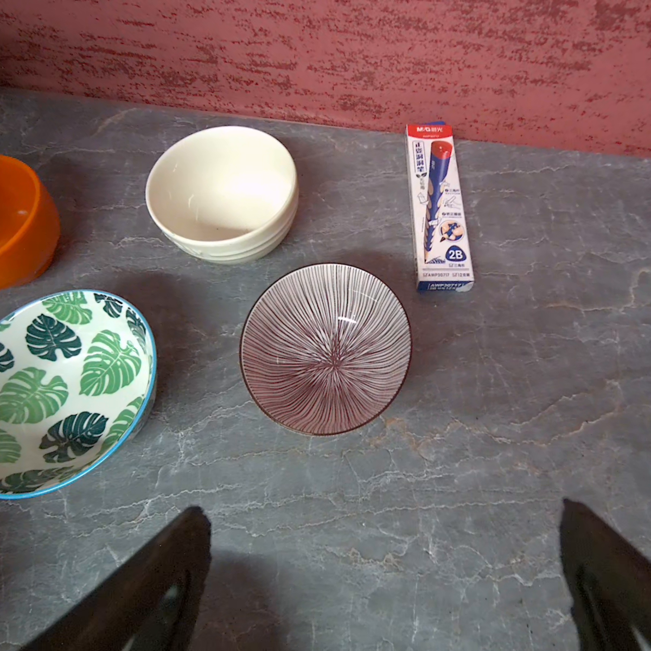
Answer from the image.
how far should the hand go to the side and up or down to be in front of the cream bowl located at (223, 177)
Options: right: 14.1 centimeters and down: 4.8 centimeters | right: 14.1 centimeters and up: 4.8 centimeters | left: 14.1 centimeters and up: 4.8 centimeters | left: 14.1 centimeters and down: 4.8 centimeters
left: 14.1 centimeters and up: 4.8 centimeters

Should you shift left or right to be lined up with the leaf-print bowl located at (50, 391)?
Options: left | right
left

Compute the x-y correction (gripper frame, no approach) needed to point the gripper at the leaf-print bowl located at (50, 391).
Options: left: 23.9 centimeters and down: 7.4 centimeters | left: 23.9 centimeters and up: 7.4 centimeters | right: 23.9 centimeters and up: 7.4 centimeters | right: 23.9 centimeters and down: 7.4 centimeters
left: 23.9 centimeters and down: 7.4 centimeters

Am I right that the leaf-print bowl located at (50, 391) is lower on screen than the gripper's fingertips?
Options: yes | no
no

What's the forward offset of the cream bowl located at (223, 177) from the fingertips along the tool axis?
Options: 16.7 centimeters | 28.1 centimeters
28.1 centimeters

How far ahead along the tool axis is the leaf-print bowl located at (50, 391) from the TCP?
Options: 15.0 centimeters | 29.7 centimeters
15.0 centimeters

